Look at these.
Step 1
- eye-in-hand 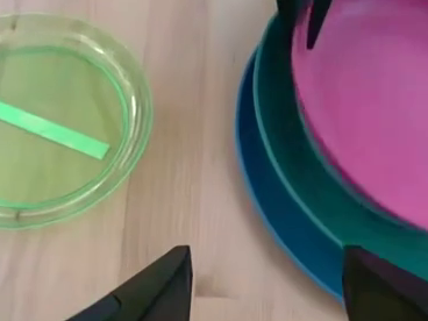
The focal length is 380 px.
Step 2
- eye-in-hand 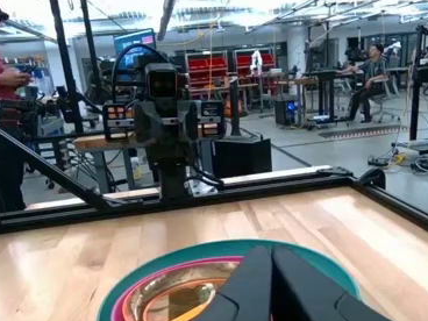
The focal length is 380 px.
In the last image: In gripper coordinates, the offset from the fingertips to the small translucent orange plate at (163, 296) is 3.2 inches to the left, 6.5 inches down and 9.2 inches forward.
